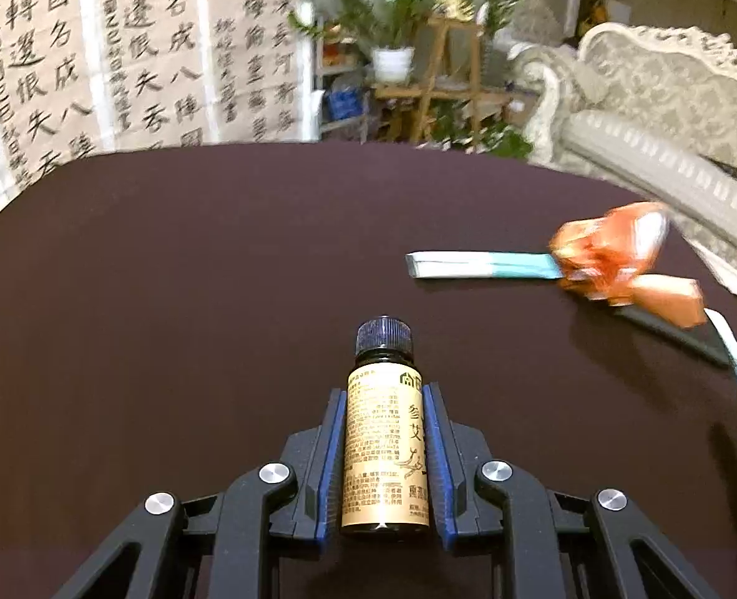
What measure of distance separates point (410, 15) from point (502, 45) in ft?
1.284

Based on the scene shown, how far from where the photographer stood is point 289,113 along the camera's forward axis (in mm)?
1091

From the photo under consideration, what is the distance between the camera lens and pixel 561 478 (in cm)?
13.0

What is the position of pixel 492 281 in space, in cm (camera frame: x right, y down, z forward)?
(7.4, -1.1, 22.0)

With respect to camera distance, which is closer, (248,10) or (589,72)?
(248,10)

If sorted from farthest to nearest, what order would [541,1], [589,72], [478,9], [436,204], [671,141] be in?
1. [541,1]
2. [589,72]
3. [671,141]
4. [478,9]
5. [436,204]

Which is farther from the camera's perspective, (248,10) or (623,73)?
(623,73)

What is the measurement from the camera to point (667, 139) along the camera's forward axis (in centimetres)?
122.0

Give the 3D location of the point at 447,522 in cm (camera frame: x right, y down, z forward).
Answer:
(1.5, 4.4, 6.6)

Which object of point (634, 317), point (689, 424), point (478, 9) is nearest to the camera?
point (689, 424)

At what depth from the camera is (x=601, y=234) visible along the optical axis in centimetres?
18.2

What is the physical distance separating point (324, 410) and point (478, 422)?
6.6 cm

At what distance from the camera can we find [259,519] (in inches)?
2.47

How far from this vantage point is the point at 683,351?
18.0cm

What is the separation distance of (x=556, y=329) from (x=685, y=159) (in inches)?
63.53

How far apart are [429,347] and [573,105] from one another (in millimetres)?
1729

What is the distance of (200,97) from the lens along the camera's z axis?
0.853 m

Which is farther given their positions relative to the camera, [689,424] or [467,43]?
[467,43]

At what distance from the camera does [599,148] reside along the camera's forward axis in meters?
1.319

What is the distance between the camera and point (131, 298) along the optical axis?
198 mm

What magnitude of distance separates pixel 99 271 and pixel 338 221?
6.85 inches

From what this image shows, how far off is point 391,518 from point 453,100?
1536 millimetres

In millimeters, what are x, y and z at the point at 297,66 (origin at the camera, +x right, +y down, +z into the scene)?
(-225, -717, 1008)
